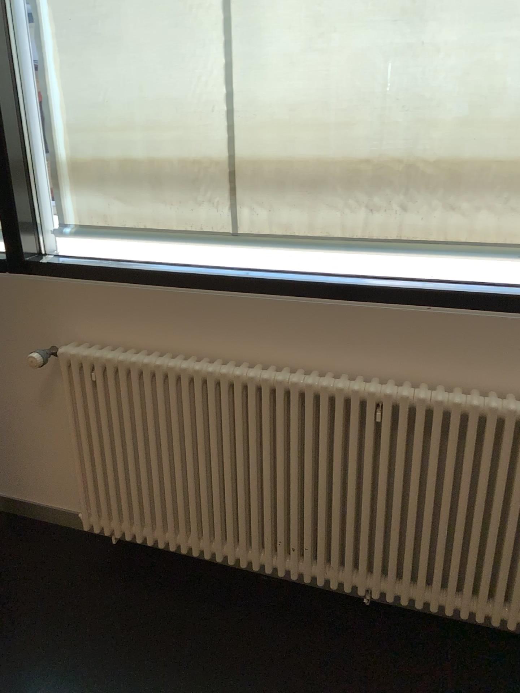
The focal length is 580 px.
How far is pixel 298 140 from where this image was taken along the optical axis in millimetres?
1805

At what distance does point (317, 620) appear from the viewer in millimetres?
1923

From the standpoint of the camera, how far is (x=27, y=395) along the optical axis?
90.7 inches

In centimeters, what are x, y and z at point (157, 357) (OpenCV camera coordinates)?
(-33, 6, 189)

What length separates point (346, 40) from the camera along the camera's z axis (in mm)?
1678

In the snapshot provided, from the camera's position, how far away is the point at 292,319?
5.80 ft

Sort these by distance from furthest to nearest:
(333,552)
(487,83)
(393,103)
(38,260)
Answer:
(38,260)
(333,552)
(393,103)
(487,83)

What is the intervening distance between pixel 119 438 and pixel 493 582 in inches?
51.3

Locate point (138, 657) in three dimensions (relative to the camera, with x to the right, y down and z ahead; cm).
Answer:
(-37, 99, 179)

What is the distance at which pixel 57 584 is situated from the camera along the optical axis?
207 cm

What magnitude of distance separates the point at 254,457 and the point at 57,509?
3.55ft

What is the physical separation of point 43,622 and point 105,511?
17.0 inches

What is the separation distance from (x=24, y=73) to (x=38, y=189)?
37cm

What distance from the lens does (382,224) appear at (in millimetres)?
1798

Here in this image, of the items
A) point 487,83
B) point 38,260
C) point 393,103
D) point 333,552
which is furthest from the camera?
point 38,260

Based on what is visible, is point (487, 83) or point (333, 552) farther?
point (333, 552)

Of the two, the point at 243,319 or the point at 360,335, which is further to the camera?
the point at 243,319

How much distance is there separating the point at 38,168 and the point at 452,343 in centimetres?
148

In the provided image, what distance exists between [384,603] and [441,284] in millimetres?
1108

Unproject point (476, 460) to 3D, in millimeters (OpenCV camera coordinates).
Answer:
(609, 339, 1616)

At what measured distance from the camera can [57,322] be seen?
6.94ft

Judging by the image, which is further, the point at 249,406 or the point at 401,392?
the point at 249,406

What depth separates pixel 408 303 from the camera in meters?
1.63
